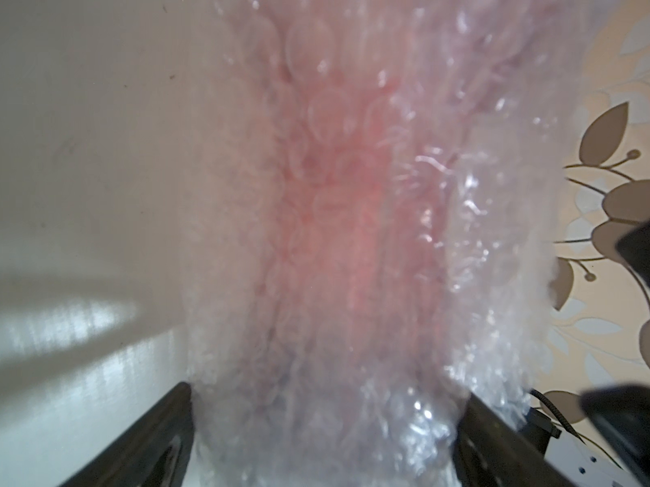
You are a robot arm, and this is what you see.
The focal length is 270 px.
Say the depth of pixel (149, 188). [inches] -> 3.8 inches
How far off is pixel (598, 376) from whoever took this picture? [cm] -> 58.5 centimetres
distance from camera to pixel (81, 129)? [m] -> 0.080 metres
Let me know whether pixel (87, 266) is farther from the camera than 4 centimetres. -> yes
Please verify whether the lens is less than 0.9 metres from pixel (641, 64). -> yes
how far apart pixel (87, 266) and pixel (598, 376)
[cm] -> 86.0 centimetres
